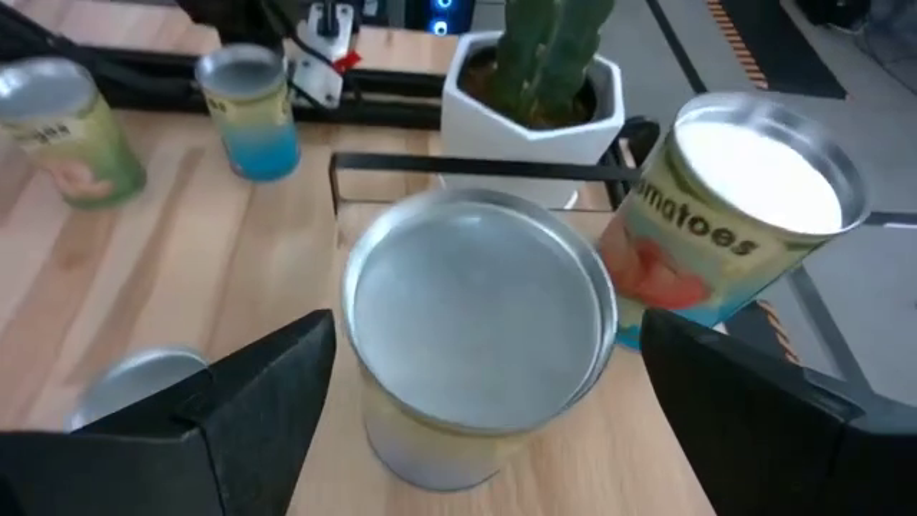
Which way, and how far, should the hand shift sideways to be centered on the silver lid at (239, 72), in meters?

0.185 meters left.

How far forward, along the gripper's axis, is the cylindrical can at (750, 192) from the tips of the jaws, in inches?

Around 2.1 inches.

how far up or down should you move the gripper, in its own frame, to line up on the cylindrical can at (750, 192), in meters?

0.022 meters up.

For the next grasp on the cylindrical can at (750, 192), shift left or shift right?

Right.

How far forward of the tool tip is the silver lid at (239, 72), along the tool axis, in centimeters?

Around 30.8 centimeters.

